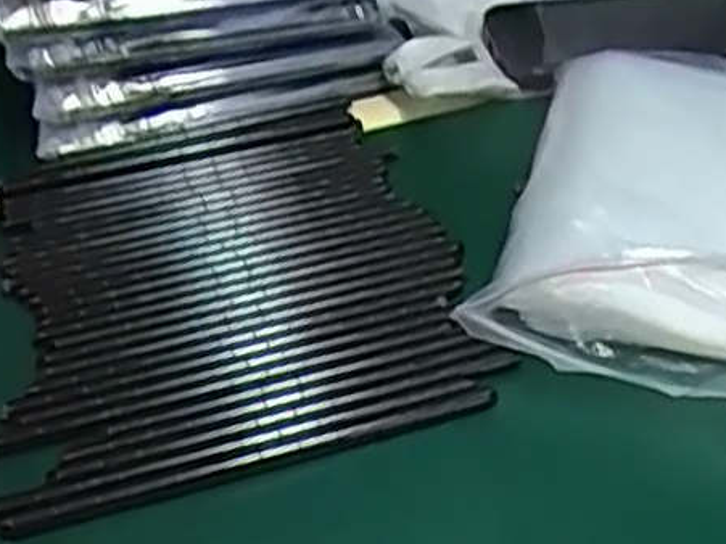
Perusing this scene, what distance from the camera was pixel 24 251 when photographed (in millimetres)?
482

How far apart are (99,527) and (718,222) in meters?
0.261

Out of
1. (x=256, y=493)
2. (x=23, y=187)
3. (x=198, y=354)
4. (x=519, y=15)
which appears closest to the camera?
(x=256, y=493)

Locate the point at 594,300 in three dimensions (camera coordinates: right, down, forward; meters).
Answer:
(0.084, 0.010, 0.390)

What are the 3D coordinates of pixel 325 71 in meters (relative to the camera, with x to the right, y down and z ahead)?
(-0.020, -0.107, 0.575)

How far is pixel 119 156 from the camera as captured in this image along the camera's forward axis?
1.831 ft

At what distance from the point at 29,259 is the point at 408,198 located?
17.3cm

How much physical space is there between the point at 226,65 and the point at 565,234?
23.2 cm

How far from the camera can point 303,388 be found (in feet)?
1.329

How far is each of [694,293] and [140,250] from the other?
0.239 meters

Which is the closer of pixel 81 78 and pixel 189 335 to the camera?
pixel 189 335

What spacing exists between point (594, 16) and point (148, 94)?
27.1cm

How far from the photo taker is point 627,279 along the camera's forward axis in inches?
14.76

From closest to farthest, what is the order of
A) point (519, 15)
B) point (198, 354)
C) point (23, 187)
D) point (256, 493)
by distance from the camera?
point (256, 493) < point (198, 354) < point (23, 187) < point (519, 15)

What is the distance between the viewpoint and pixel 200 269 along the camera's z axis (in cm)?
47.0

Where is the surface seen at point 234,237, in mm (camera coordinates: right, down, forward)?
(-58, -16, 485)

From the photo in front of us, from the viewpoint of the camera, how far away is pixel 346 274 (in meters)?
0.455

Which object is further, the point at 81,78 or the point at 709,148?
the point at 81,78

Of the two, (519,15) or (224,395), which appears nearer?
(224,395)

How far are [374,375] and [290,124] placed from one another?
196 mm

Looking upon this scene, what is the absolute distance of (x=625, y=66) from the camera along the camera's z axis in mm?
519

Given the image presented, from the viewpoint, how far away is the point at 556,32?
64.0 cm

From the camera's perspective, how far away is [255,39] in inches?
21.71
